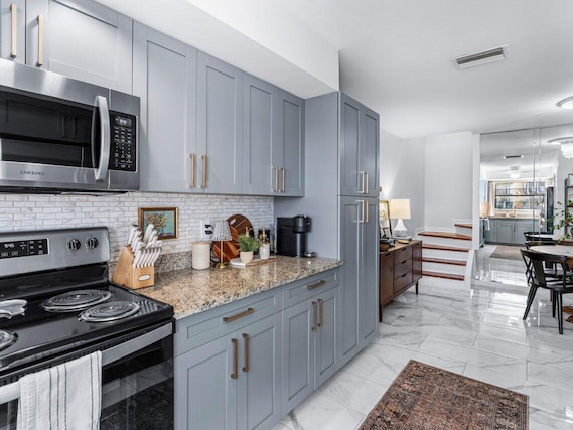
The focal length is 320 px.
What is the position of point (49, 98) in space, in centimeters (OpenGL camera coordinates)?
(-92, 46, -121)

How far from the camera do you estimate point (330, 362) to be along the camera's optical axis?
2440 millimetres

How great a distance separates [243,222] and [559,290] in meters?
3.58

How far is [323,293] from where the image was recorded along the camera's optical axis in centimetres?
233

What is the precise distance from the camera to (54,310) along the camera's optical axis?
122 cm

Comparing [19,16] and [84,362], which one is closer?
[84,362]

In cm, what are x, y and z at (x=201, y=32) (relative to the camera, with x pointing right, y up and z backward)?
(-45, 96, -168)

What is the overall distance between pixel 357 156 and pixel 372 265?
1035 millimetres

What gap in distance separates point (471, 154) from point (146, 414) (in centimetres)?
626

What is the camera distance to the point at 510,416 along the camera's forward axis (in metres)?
2.20

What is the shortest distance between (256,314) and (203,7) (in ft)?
5.13

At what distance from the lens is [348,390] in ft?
8.03

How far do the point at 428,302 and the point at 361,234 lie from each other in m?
2.59

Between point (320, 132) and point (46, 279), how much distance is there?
6.77ft

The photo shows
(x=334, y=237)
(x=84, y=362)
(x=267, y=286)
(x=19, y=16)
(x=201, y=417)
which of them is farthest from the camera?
(x=334, y=237)

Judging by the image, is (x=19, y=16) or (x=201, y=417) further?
(x=201, y=417)

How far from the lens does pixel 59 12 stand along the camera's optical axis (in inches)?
50.2

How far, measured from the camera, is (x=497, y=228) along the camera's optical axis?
570cm

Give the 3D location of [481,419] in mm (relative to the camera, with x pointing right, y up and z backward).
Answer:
(1275, -1338, -2153)

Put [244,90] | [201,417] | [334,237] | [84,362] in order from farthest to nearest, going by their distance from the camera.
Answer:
[334,237] > [244,90] > [201,417] > [84,362]

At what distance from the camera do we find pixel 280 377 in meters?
1.92

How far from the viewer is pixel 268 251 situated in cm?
246

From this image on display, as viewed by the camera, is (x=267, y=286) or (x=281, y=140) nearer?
(x=267, y=286)
